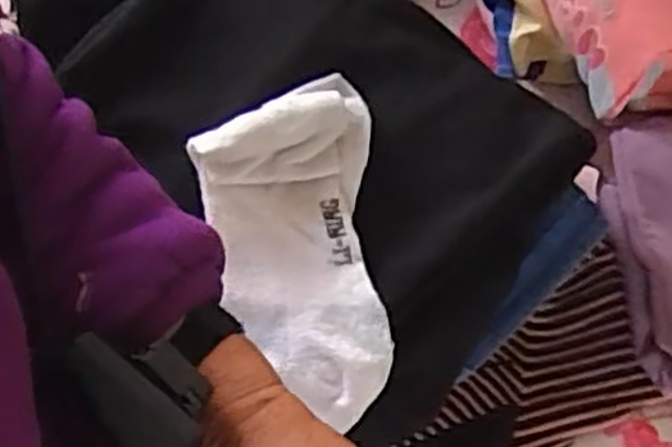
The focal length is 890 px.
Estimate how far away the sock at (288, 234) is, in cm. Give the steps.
Opposite edges: (267, 102), (342, 435)
Physical size ~ 20.4 cm
Size in the image = sqrt((342 - 267)**2 + (435 - 102)**2) = 341 px
Depth = focal length * physical size / size in the image = 890 * 20.4 / 341 = 53.2 cm
